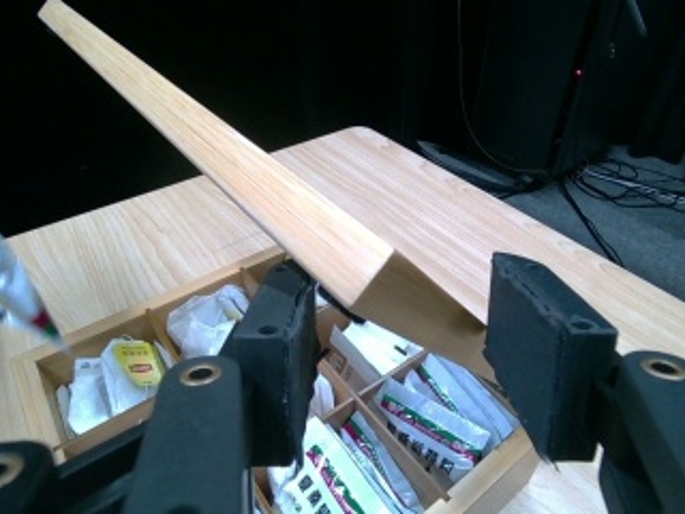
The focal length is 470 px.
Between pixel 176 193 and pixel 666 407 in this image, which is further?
pixel 176 193

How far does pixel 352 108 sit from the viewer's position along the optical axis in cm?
155.6

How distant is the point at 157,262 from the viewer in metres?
0.468

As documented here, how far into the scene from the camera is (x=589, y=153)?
184.1cm

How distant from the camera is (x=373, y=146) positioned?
658mm

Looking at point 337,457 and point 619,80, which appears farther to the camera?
point 619,80

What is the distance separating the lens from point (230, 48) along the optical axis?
118.9 cm

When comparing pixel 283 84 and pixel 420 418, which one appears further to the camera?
pixel 283 84

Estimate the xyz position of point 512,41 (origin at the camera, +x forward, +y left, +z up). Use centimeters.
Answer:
(148.9, -55.8, 70.5)

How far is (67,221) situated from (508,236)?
0.485m

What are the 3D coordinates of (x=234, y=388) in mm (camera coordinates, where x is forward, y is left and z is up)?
(65, 15, -18)

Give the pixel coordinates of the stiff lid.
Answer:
(234,170)

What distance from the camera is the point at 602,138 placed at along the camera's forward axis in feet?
6.033

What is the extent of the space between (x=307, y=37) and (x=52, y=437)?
50.71 inches

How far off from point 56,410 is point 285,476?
0.141 metres

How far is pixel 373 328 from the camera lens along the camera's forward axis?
0.319m

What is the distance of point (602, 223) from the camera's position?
1643mm

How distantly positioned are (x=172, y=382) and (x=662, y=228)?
194.8 cm
